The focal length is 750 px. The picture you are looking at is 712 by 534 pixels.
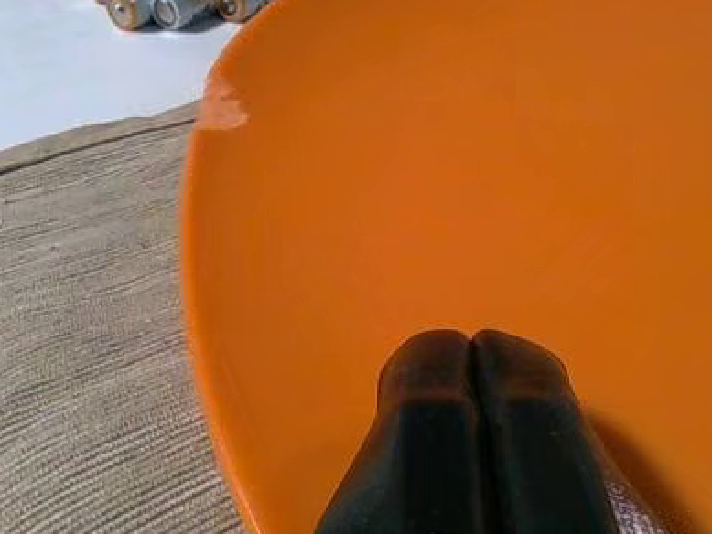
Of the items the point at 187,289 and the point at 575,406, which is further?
the point at 187,289

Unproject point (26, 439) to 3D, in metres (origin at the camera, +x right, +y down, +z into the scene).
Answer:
(-0.054, 0.028, 0.123)

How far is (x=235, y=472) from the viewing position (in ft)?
0.362

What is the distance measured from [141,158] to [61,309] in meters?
0.058

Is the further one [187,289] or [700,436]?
[187,289]

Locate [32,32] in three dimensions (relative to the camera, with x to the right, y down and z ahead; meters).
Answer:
(-0.116, -0.084, 0.279)

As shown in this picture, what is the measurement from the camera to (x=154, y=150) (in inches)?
7.64

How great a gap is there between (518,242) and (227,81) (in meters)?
0.075

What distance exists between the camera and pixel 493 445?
71 millimetres

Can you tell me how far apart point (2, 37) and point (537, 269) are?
0.231 m

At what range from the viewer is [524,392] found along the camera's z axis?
76 millimetres

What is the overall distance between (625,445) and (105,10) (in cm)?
26.5

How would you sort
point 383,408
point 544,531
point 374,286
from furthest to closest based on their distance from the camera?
point 374,286 > point 383,408 > point 544,531

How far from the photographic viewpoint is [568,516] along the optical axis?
0.061 m

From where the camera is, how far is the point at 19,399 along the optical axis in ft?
0.427

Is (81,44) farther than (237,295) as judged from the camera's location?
Yes

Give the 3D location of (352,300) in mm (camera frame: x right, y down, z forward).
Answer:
(0, 6, 126)

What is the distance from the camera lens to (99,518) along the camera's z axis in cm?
11.0

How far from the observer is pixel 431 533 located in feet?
0.200

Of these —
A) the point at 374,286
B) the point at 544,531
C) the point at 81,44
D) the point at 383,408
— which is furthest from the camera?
the point at 81,44

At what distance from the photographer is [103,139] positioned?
7.95 inches

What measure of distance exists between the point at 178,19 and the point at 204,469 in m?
0.202
